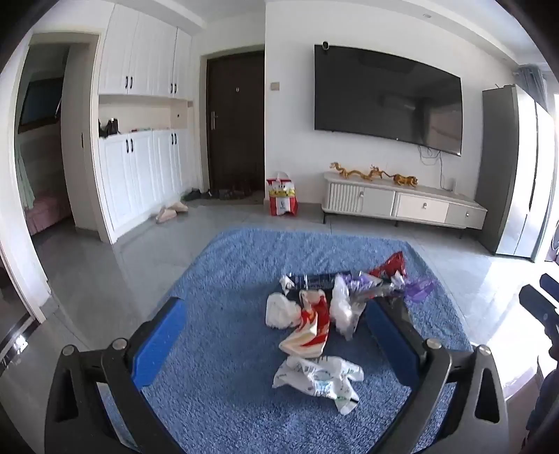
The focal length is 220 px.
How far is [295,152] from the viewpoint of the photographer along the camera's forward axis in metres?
1.920

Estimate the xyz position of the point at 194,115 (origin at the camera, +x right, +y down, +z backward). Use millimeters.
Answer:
(-1067, -1582, -2340)

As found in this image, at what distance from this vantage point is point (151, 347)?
0.068 meters

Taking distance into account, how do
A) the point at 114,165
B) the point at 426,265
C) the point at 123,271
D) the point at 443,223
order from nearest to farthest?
the point at 426,265, the point at 123,271, the point at 114,165, the point at 443,223

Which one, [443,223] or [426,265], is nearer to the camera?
[426,265]

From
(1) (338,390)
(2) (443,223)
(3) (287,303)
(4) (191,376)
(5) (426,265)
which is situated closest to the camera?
(1) (338,390)

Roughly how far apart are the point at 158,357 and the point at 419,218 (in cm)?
207.1

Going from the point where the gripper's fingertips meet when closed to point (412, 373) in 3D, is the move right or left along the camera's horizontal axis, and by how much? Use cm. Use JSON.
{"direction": "right", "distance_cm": 5.0}

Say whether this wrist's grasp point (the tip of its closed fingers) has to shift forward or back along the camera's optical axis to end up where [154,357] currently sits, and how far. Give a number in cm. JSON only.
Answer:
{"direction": "back", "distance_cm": 6.2}

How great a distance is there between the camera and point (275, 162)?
6.622ft

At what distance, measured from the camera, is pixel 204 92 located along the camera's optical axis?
7.546 feet

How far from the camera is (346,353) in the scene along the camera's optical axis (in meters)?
0.275

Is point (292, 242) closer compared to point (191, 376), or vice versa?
point (191, 376)

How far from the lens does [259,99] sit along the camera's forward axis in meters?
2.286

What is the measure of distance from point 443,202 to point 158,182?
2.893m

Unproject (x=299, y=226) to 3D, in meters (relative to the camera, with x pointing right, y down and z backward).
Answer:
(0.192, -0.082, -1.808)

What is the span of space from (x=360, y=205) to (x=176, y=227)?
166.2 cm

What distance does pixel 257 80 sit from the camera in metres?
2.169

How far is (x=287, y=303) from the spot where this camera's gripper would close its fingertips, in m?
0.220

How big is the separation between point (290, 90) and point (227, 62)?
4.254 ft

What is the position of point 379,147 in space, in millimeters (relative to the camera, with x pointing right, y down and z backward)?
(956, -822, -1699)

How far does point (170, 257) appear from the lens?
1.409 meters

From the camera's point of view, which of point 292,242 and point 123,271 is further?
point 123,271

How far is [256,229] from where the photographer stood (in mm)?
658

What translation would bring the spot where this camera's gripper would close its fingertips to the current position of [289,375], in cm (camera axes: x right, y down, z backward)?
(1.6, 14.2, -10.1)

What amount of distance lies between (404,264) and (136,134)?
2258 mm

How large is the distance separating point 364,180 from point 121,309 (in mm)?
2020
